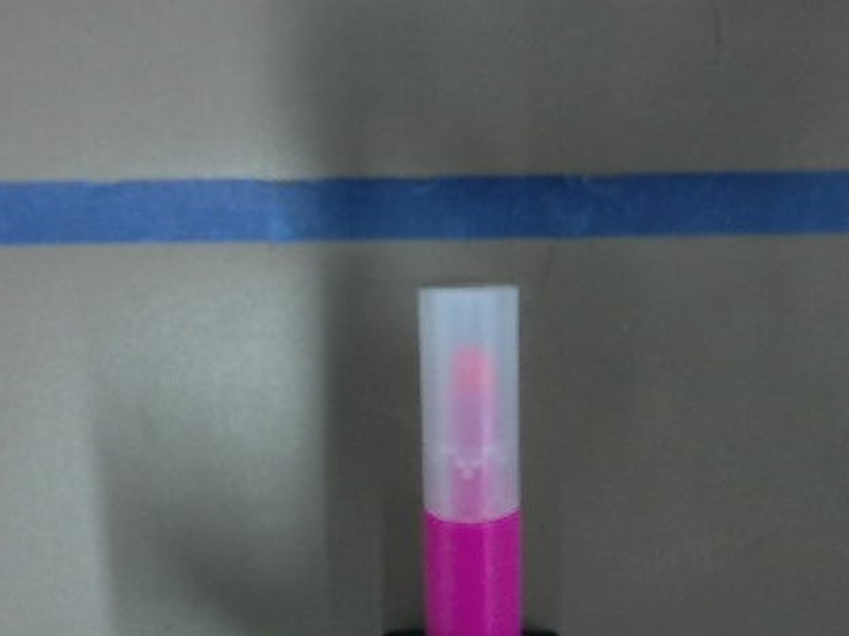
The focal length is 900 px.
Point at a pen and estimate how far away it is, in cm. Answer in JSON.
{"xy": [466, 322], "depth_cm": 13.7}
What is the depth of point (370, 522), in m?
0.155
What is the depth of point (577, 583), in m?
0.155
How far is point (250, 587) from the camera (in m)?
0.158
